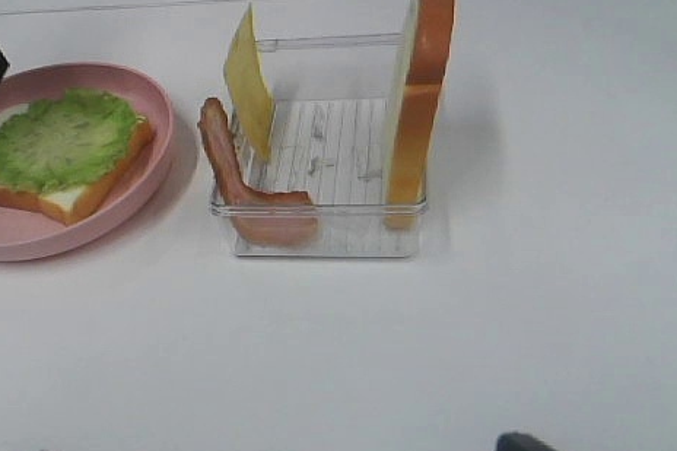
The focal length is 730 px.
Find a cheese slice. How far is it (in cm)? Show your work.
Location: (250, 92)
Endpoints: (235, 32), (265, 160)
Size in the image = √((265 - 235)² + (160 - 32)²) = 131 px
Actual size ≈ 9.0 cm
Distance from the camera = focal length × actual size / size in the image = 730 × 9.0 / 131 = 50.2 cm
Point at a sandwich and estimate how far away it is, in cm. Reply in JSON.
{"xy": [48, 156], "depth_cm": 53.0}
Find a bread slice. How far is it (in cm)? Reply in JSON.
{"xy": [70, 205], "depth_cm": 50.2}
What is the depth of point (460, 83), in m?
0.576
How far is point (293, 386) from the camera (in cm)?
41.3
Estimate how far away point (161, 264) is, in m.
0.490
